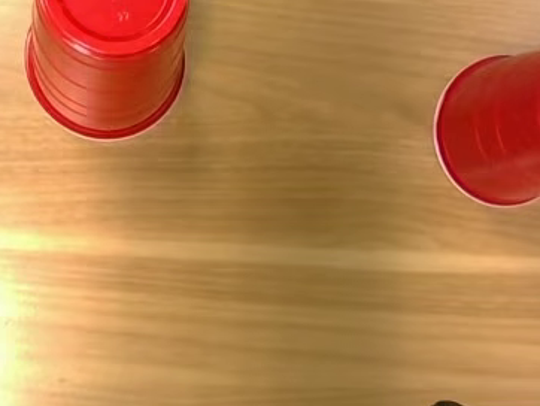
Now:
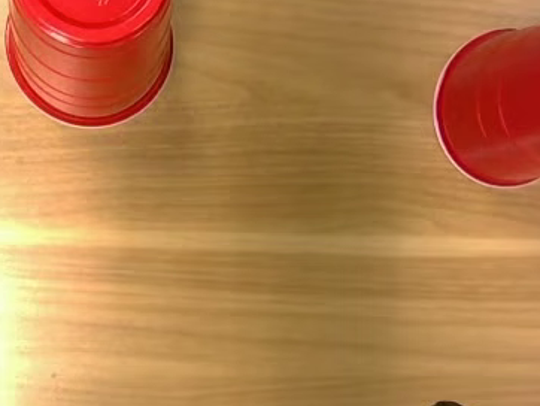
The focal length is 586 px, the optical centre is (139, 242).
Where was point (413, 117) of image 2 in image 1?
[414, 136]
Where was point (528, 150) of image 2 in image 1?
[525, 169]
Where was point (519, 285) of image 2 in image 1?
[517, 302]
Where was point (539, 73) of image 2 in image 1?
[534, 96]
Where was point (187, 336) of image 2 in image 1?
[193, 345]
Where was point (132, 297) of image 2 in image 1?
[140, 305]
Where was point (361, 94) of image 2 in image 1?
[364, 114]
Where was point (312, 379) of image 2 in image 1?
[315, 390]
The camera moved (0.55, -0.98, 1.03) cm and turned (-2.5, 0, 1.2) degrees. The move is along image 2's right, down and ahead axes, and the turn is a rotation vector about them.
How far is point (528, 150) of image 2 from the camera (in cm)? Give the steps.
Match in image 1: (525, 169)
Lens distortion: too large to triangulate
Depth ~ 30.8 cm
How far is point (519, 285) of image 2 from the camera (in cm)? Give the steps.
Match in image 1: (517, 302)
Lens distortion: too large to triangulate
Depth ~ 36.8 cm
